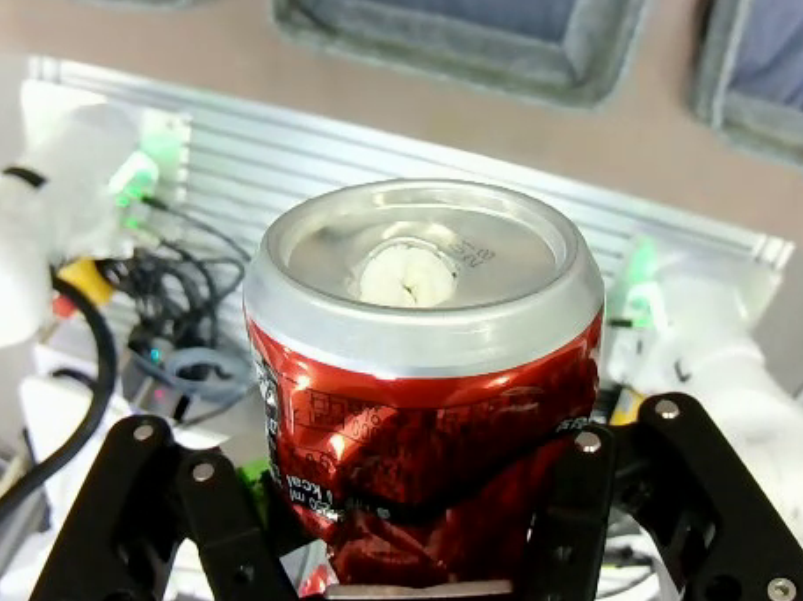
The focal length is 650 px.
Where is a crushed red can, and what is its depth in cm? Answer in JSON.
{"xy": [410, 405], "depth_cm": 9.7}
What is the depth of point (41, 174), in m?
0.631
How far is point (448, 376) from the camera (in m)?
0.096
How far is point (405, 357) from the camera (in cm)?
9.6
